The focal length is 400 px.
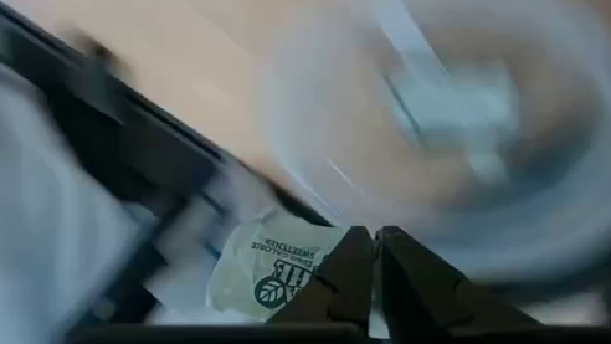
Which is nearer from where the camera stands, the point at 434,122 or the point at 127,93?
the point at 434,122

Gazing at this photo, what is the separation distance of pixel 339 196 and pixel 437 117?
0.094 metres

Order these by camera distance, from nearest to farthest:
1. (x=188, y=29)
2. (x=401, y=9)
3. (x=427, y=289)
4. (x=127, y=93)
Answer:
(x=427, y=289) → (x=401, y=9) → (x=188, y=29) → (x=127, y=93)

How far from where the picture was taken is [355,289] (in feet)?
0.226

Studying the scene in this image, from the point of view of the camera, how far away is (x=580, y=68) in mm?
134

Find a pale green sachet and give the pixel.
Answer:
[272,270]

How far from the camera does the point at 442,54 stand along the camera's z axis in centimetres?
15.4

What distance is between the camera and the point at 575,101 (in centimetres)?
14.3

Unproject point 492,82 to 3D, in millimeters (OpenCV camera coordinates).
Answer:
(73, -35, 153)

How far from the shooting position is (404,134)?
194 mm

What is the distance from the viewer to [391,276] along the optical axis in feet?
0.277

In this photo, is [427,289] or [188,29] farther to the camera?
[188,29]

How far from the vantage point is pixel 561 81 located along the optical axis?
0.140 meters

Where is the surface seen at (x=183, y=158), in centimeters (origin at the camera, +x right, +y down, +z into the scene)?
(-8.4, -0.9, 28.3)

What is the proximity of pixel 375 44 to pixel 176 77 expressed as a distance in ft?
0.410

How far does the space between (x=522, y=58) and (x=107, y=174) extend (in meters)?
0.282

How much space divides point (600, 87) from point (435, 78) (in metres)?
0.059

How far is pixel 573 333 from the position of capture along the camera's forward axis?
0.109ft
